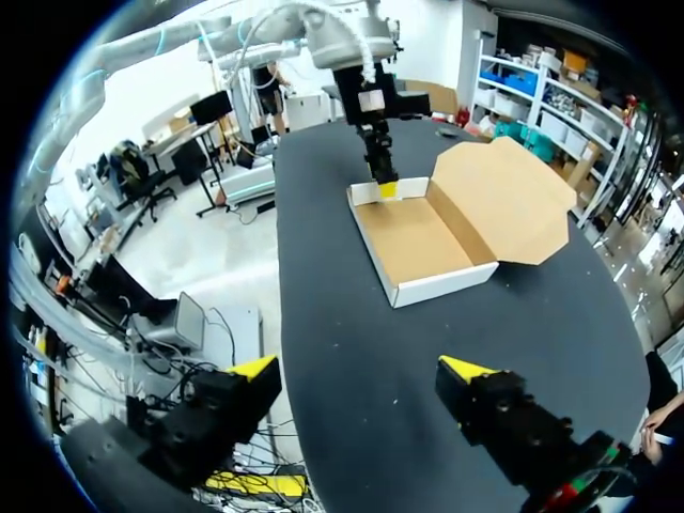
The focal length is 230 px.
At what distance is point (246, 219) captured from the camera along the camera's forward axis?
1546 mm

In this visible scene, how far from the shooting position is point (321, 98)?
2.075 meters

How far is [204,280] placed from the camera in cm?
121.4

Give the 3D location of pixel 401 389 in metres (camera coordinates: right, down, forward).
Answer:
(0.044, 0.115, 0.201)

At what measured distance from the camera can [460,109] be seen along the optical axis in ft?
8.218

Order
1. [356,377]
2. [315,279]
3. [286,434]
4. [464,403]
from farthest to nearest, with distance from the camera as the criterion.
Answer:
1. [286,434]
2. [315,279]
3. [356,377]
4. [464,403]

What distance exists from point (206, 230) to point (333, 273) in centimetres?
175.7

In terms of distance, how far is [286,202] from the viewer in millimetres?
385

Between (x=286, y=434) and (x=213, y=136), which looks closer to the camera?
(x=286, y=434)

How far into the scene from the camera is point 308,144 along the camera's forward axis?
554mm

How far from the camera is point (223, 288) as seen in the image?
1.174 metres

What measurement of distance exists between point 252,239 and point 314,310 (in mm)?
1364

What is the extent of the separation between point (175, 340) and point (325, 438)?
94.9 cm

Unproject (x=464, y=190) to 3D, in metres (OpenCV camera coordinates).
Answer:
(0.164, -0.129, 0.300)

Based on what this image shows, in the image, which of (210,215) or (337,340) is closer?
(337,340)

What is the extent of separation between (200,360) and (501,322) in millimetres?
1111

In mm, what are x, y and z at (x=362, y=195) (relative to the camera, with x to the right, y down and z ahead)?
(8, -127, 344)

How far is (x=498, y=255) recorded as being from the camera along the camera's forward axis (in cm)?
24.1

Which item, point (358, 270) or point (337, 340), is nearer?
point (337, 340)

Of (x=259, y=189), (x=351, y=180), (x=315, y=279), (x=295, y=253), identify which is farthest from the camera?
(x=259, y=189)

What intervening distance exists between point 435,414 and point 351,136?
2.269 feet

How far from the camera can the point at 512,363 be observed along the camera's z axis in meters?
0.205

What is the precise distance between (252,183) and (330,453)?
176.1cm
